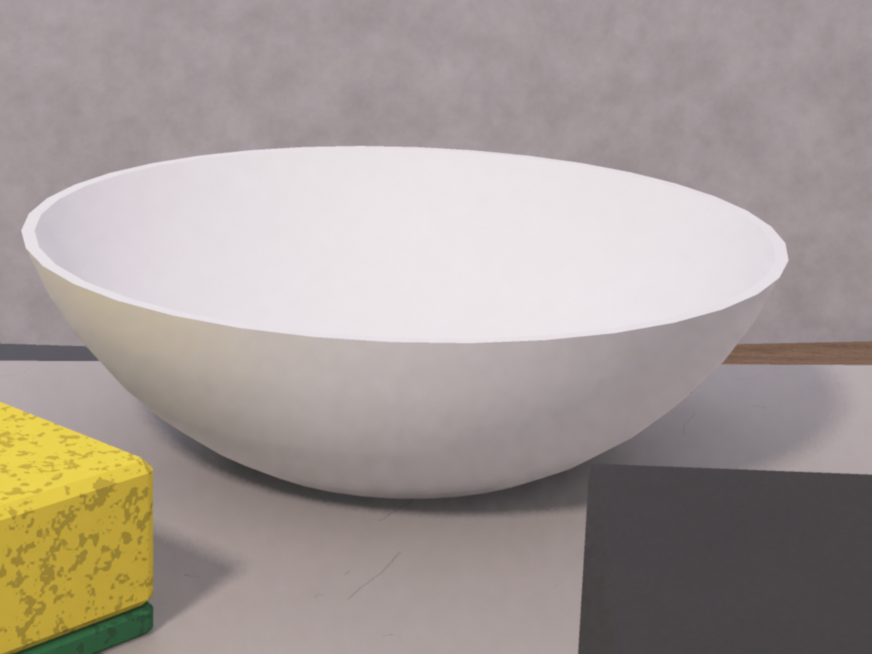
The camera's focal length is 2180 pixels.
farther from camera (the bowl at (402, 280) vs the spot at pixel (586, 112)): spot at pixel (586, 112)
depth to the spot at pixel (669, 583) (inches): 12.4
the bowl at (402, 280) ↔ the spot at pixel (426, 108) distance (inches): 91.8
the spot at pixel (696, 319) distance from lens (inches): 18.5
distance camera to the spot at pixel (662, 525) (inches): 13.2
Euclidean distance the spot at pixel (669, 583) to the spot at pixel (447, 537) (inches): 6.9
the spot at pixel (686, 323) distance from viewpoint (inches): 18.5
distance from the spot at pixel (686, 323) to the spot at pixel (586, 112) (inches): 99.1
